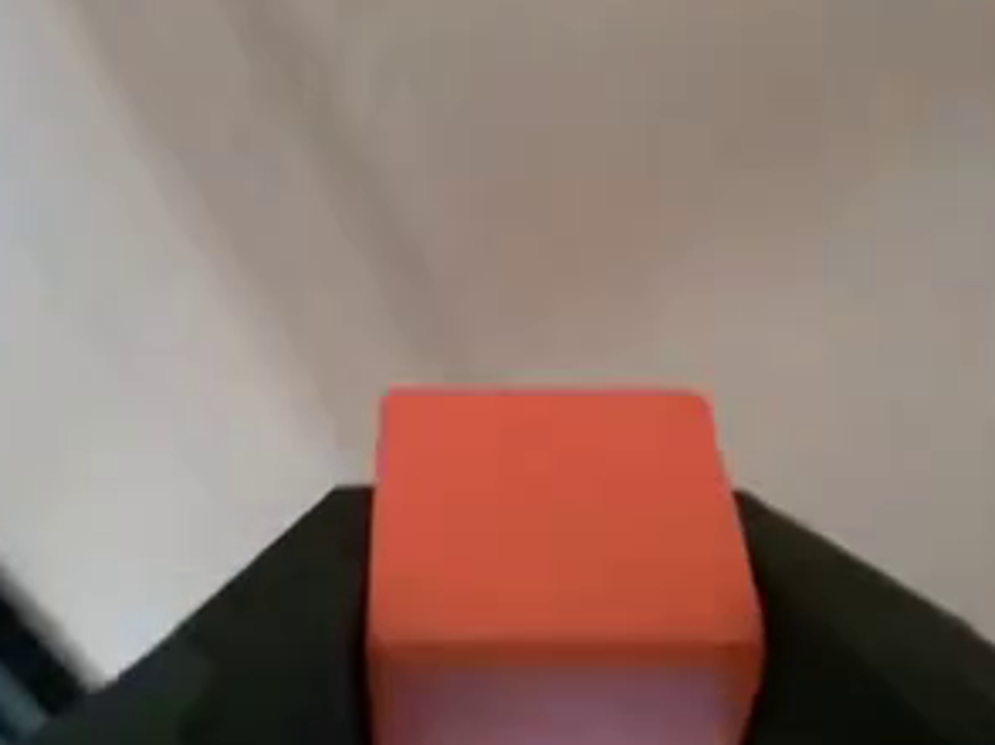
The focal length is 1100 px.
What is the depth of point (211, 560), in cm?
17.4
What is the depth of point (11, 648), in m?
0.187
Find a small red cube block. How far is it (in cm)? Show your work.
Location: (560, 590)
Edges: (370, 609), (759, 609)
Size in the image = 759 − 370 = 389 px
Physical size ≈ 2.9 cm
Depth = focal length × physical size / size in the image = 1100 × 2.9 / 389 = 8.2 cm
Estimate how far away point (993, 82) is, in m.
0.124
